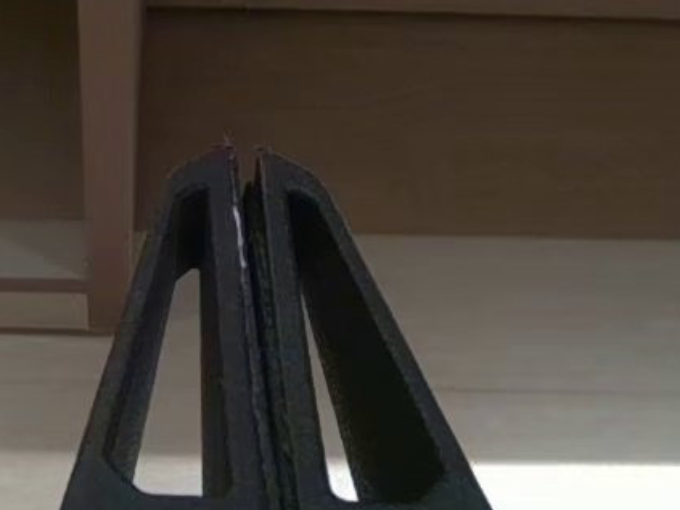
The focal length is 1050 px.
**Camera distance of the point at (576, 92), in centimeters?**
129.5

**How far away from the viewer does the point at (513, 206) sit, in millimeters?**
1149

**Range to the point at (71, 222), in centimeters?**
94.3

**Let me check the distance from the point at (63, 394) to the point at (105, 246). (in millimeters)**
143

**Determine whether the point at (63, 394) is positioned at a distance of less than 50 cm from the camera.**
no

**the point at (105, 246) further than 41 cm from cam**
yes

